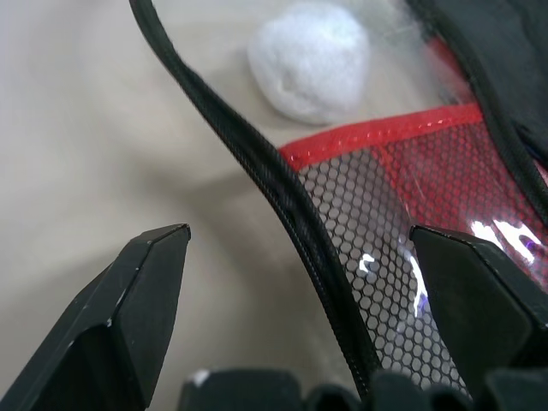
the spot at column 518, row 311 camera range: 0.06 metres
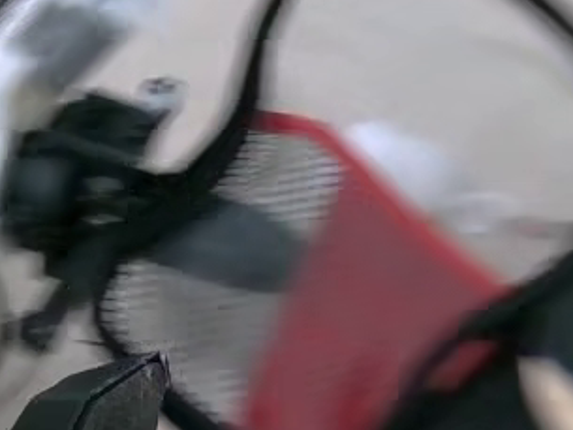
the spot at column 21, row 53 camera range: 0.26 metres
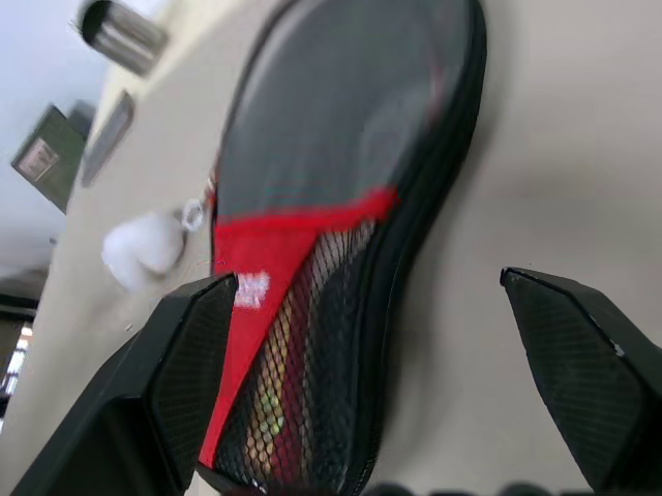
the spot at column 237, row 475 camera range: 0.16 metres
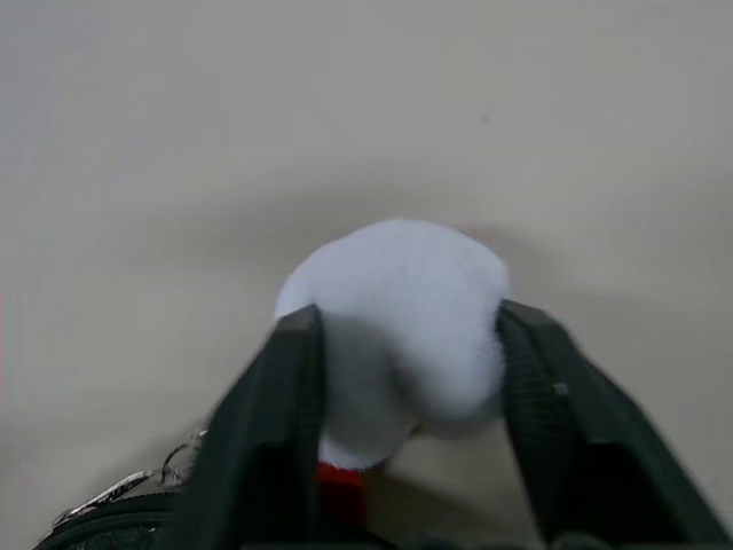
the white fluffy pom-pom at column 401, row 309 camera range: 0.09 metres
